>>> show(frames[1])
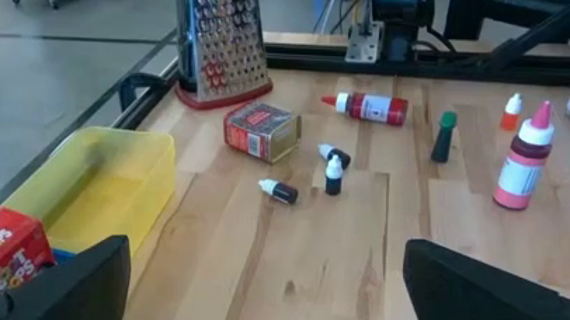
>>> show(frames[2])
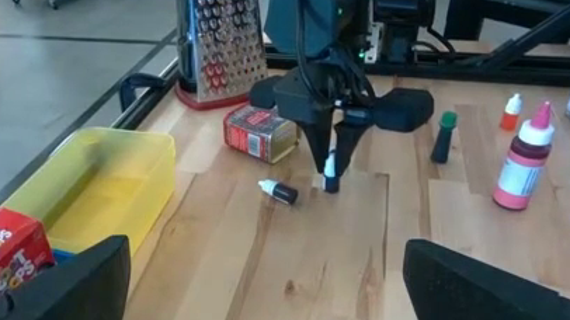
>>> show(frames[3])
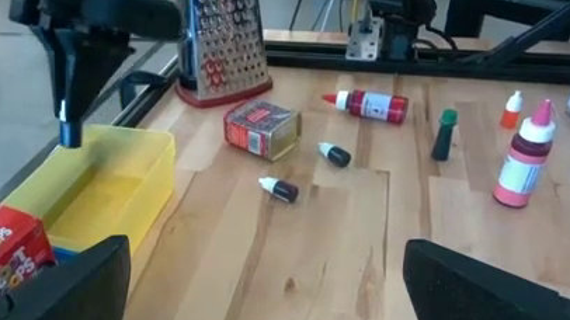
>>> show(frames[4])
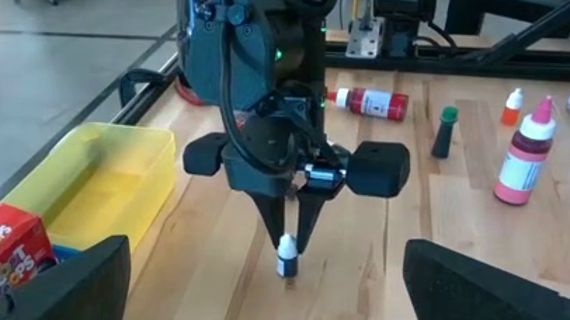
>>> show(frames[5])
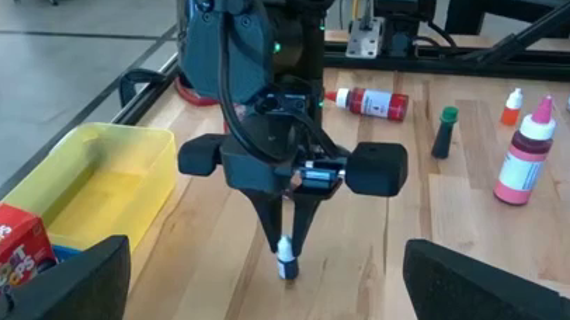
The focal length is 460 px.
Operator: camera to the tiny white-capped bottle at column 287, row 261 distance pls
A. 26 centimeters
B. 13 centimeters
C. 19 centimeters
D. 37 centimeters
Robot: D.
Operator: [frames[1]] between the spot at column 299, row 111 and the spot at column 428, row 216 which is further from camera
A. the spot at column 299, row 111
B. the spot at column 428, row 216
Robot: A.
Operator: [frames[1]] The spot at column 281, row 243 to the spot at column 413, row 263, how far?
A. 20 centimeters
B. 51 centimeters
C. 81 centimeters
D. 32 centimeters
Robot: D.
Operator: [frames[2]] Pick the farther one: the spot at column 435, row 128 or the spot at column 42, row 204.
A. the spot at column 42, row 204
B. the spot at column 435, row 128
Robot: B.
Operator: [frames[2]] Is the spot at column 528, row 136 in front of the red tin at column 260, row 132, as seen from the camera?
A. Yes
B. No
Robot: A.
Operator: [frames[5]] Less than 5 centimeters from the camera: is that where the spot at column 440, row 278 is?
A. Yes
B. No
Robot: B.
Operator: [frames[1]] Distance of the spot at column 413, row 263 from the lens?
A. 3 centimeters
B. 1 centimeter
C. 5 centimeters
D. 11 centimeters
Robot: D.
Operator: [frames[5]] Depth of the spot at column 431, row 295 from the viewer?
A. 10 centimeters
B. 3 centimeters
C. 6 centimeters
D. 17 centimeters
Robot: A.
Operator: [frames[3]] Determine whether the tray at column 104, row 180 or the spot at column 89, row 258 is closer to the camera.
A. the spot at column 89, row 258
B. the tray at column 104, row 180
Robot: A.
